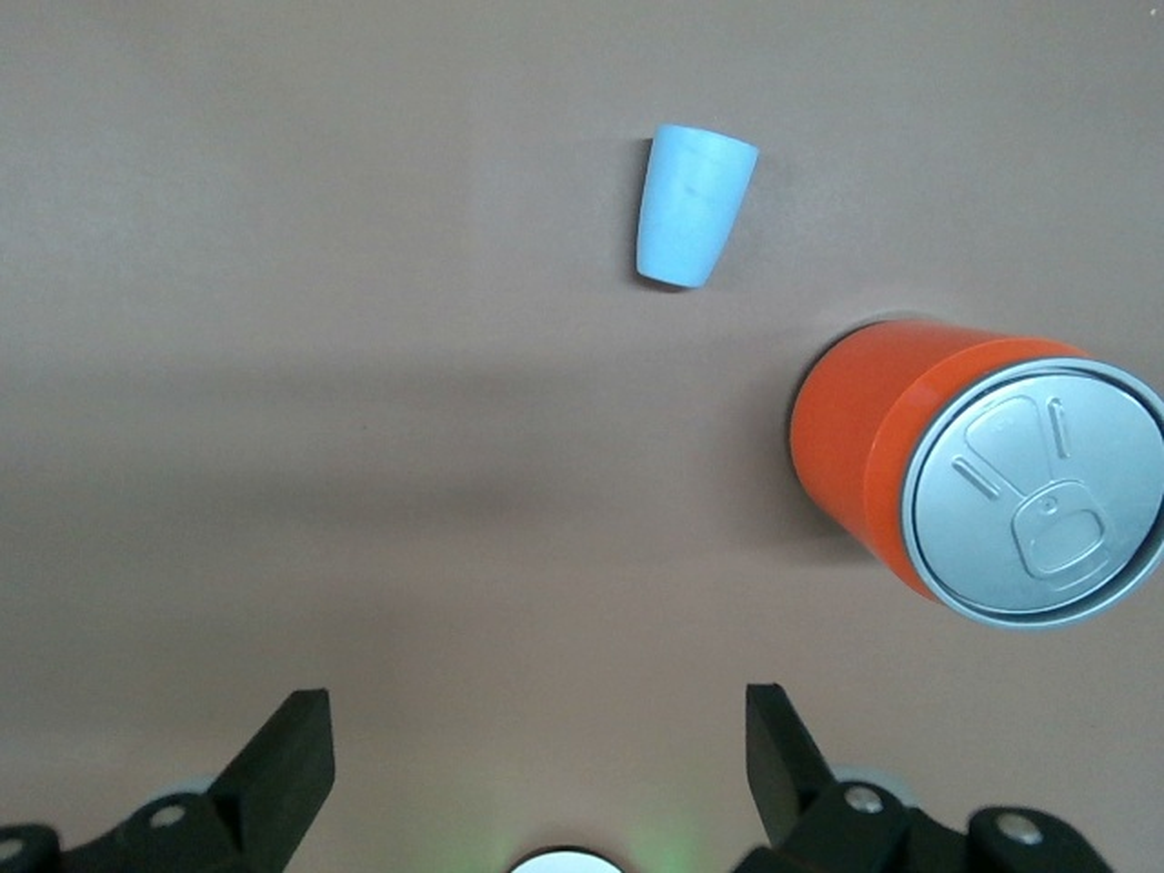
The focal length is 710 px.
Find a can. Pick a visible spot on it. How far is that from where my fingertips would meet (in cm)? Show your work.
Where the fingertips would meet: pixel (540, 695), depth ~ 16.4 cm
Can: pixel (992, 462), depth ~ 39.9 cm
Ahead = object depth - fingertip depth = 39.9 - 16.4 = 23.5 cm
Right of the fingertips ~ 24.3 cm
Down from the fingertips ~ -4.6 cm
Total distance = sqrt(ahead**2 + right**2 + down**2) = sqrt(23.5**2 + 24.3**2 + (-4.6)**2) = 34.1 cm
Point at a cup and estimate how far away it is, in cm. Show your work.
Pixel: (697, 168)
Opposite edges: (661, 281), (711, 131)
Size in the image = sqrt((711 - 661)**2 + (281 - 131)**2) = 158 px
Physical size ~ 11.1 cm
Distance from the camera = focal length * physical size / size in the image = 710 * 11.1 / 158 = 49.9 cm
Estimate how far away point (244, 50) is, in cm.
53.8
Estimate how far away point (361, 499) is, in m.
0.620
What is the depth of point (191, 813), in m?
0.105
